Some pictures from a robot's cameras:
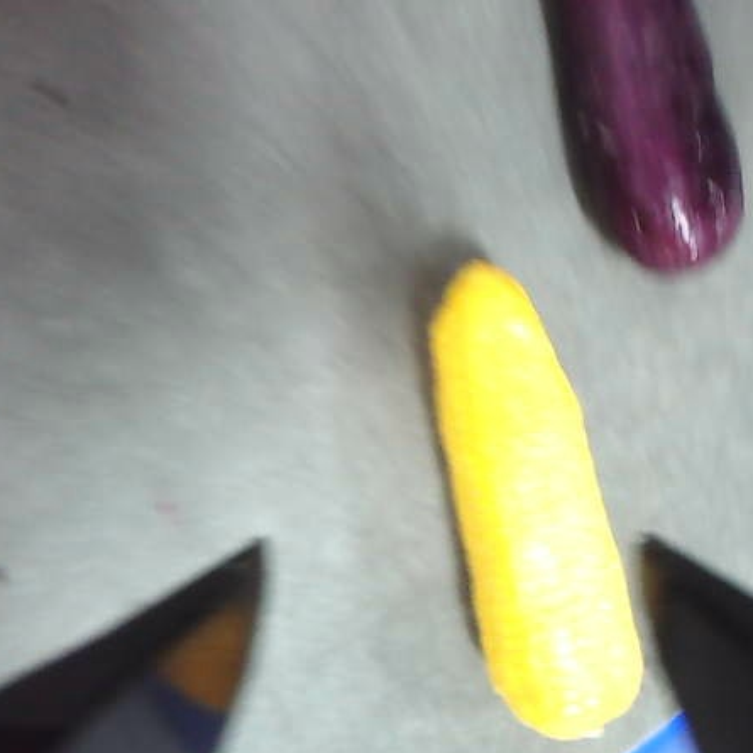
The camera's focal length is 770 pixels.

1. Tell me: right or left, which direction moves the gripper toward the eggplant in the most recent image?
Right
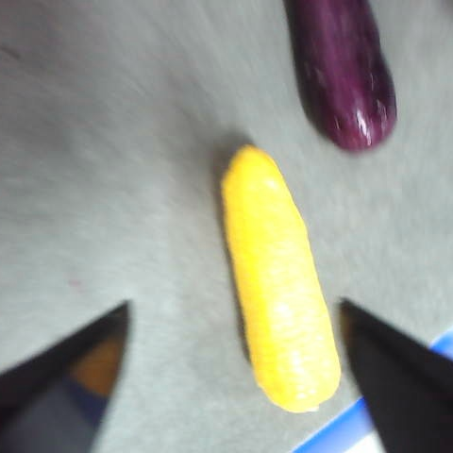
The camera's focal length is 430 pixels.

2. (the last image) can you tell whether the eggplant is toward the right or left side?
Right
